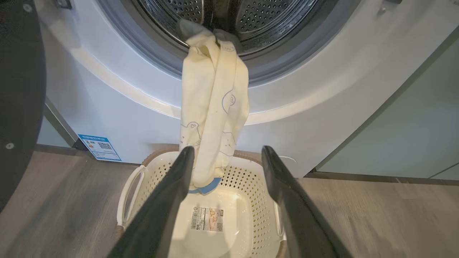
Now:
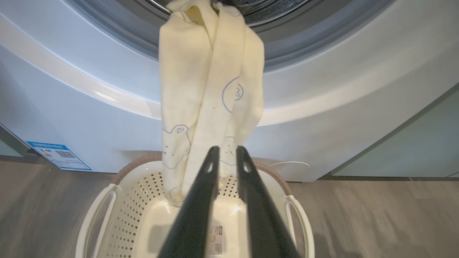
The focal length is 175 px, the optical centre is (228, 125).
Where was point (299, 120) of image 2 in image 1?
[279, 120]
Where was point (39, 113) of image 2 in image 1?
[95, 112]
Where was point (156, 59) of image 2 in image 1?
[177, 77]
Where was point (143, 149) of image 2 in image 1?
[164, 142]
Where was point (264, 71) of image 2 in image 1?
[250, 86]
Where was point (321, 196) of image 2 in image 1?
[311, 190]
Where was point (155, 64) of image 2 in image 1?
[177, 80]
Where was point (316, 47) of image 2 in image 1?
[283, 71]
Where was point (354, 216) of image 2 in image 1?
[340, 210]
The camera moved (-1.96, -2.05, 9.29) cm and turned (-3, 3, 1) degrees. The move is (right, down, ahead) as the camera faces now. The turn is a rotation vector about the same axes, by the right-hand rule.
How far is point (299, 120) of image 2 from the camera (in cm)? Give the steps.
In image 1: (279, 120)
Lens distortion: small
Corrected for the turn = (279, 120) rotated by (3, -3, -1) degrees = (269, 110)
Parallax in x = 269 - 299 = -30 px
Pixels from centre = 269 - 228 = 41 px
Depth = (focal length × move right - pixels from centre × move ahead) / parallax = (175 × (-1.96) - 41 × 9.29) / (-30) = (-343 - 380.89) / (-30) = -723.89 / (-30) = 24.1 cm
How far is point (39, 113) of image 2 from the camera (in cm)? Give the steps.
In image 1: (95, 112)
Lens distortion: too large to triangulate
Depth ≈ 21.9 cm
